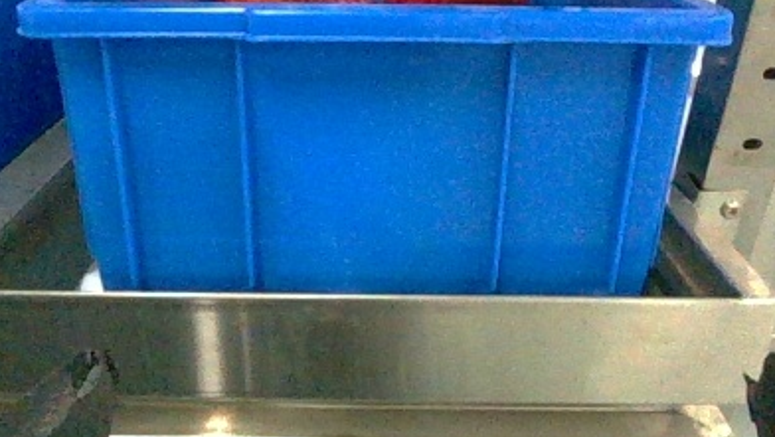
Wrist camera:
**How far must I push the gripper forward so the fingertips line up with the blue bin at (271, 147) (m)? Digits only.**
0.291

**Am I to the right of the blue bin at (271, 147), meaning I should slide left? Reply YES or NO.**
YES

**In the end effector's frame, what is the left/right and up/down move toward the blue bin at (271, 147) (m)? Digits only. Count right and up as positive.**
[-0.057, -0.115]

